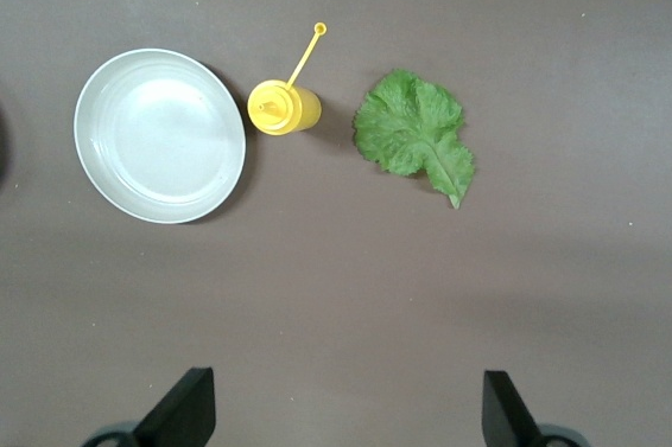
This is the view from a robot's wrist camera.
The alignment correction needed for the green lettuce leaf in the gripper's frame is 42 millimetres to the right and 121 millimetres up.
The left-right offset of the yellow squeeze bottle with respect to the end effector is 71 millimetres to the left.
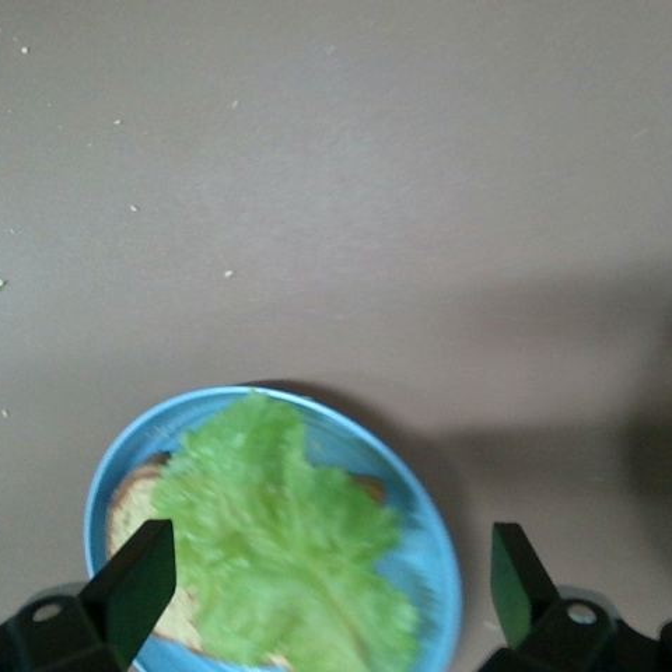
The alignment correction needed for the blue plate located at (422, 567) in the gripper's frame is 34 millimetres to the right and 60 millimetres down.
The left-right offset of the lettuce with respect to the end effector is 31 millimetres to the left.
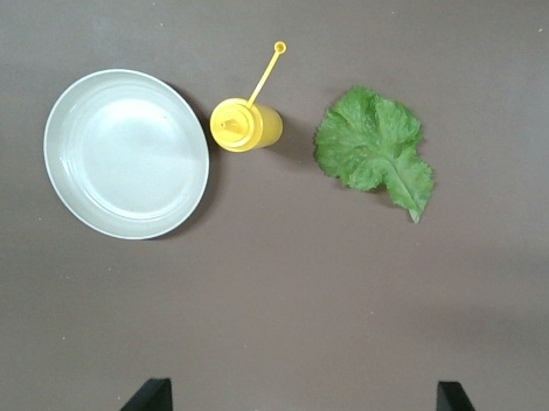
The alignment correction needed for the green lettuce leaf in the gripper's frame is 48 millimetres to the right and 121 millimetres up.
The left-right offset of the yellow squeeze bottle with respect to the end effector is 69 millimetres to the left.
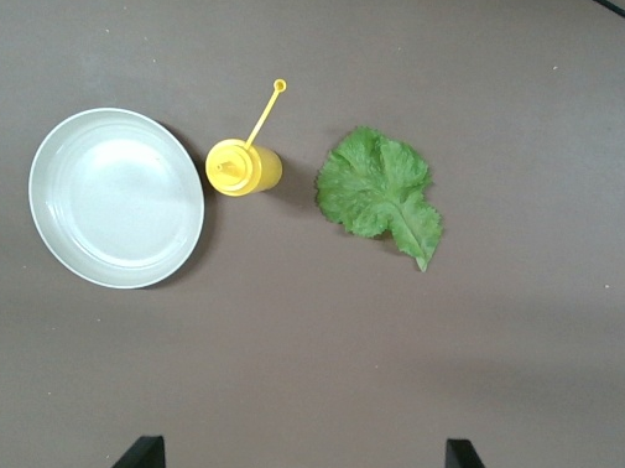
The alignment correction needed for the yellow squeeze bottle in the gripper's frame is 69 millimetres to the left and 120 millimetres up.
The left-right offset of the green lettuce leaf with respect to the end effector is 48 millimetres to the right.
